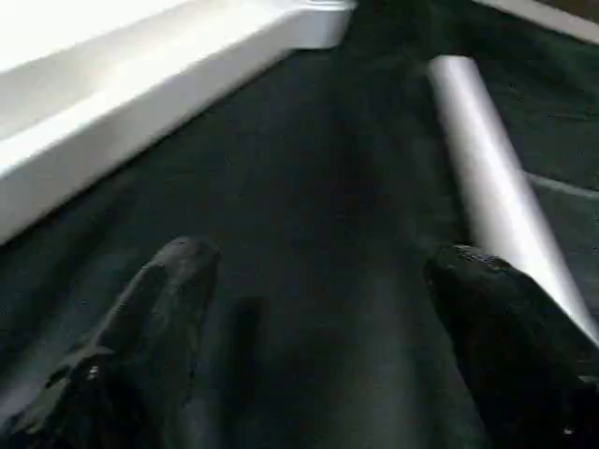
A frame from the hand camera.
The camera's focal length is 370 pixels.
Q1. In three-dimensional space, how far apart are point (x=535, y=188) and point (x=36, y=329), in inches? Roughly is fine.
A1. 12 inches.

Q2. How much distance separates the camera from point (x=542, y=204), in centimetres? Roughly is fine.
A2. 26 centimetres.

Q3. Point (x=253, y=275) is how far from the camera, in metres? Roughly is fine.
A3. 0.17 metres.

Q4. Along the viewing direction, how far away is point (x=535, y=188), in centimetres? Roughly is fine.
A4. 27 centimetres.

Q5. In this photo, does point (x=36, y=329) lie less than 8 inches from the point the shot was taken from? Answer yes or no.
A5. Yes.

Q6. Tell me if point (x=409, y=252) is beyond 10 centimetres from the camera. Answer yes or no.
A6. Yes.

